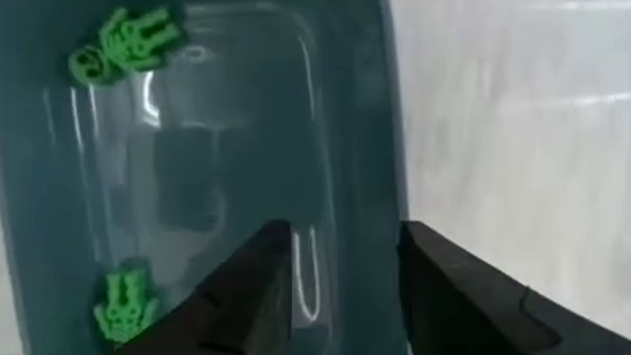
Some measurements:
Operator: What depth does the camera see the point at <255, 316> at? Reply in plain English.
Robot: The point at <255, 316> sits 67 millimetres from the camera.
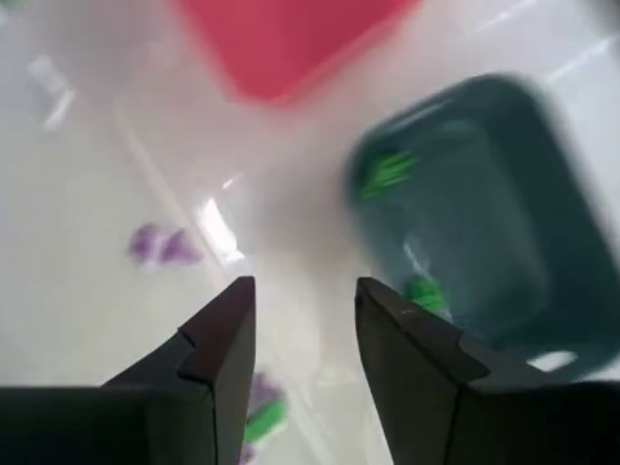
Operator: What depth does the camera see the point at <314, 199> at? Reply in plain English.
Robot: The point at <314, 199> sits 264 millimetres from the camera.
